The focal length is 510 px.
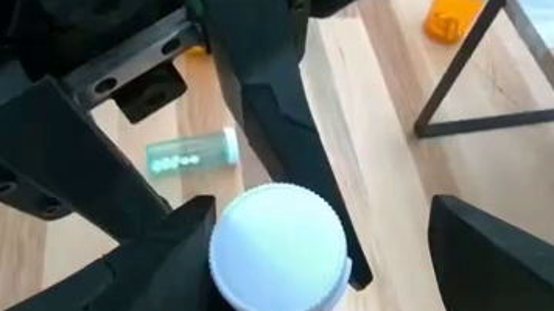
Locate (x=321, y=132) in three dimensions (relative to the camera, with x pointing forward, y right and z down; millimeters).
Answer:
(390, 34, -18)

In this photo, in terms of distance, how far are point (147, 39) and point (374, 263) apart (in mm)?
253

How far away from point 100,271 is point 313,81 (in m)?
0.358

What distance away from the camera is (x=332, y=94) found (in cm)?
41.2

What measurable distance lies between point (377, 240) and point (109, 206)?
0.865 ft

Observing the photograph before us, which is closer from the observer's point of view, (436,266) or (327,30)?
(436,266)

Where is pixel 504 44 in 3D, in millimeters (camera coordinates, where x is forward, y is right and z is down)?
(467, 214, -104)

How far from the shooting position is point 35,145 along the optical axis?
0.104 m

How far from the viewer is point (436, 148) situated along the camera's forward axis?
1.293 feet

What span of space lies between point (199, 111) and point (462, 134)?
0.210 meters

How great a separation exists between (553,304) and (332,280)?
0.123 ft

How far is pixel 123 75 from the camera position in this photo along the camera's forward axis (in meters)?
0.130

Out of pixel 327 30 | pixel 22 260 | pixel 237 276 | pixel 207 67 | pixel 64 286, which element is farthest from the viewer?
pixel 327 30

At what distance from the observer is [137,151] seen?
362 millimetres

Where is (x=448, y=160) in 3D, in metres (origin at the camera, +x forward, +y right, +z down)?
(0.390, 0.133, 0.004)

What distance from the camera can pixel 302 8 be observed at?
0.126 m

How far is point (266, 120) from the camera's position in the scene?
0.376ft

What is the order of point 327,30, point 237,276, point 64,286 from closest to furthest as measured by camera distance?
point 64,286 < point 237,276 < point 327,30

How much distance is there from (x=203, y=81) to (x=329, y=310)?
327mm

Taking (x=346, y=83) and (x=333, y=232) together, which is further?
(x=346, y=83)

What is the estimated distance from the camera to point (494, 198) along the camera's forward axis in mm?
377

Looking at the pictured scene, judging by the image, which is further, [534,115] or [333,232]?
[534,115]

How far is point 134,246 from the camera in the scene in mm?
80
